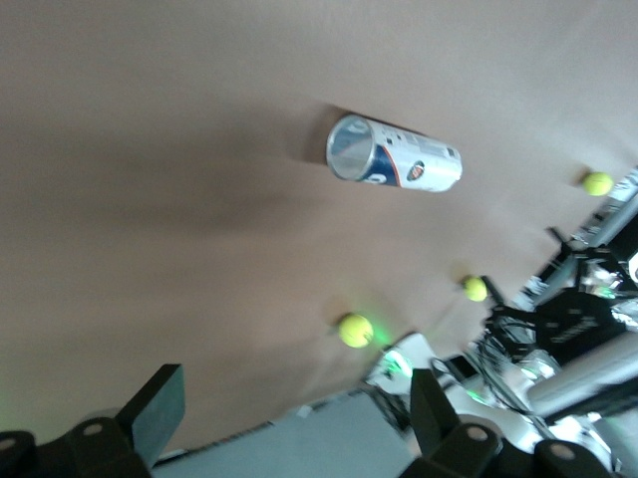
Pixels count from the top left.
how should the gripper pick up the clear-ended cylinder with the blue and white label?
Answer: grip gently across its sides
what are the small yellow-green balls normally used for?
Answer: they look like tennis balls, which are used for playing tennis.
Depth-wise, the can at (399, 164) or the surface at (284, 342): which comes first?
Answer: The can at (399, 164)
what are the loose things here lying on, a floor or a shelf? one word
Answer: floor
